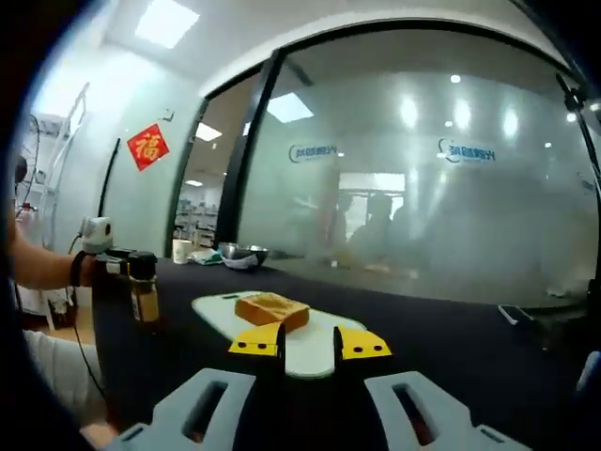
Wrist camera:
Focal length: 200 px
1. Depth order question: does the cutting board at pixel <215, 308> come after the surface at <381, 292> going away from the camera?
No
2. From this vantage point, how far off is the surface at <172, 247>? Use a full sentence.
The camera sees the surface at <172, 247> at a depth of 156.0 cm.
3. How far is the surface at <408, 339> from where the picture was taken? Use a full sentence.
The surface at <408, 339> lies at roughly 27.7 cm from the camera.
4. Please identify which of the surface at <199, 356> and the surface at <242, 103> is nearest the camera. Use a full sentence.
Checking the surface at <199, 356> against the surface at <242, 103>, the one with less depth is the surface at <199, 356>.
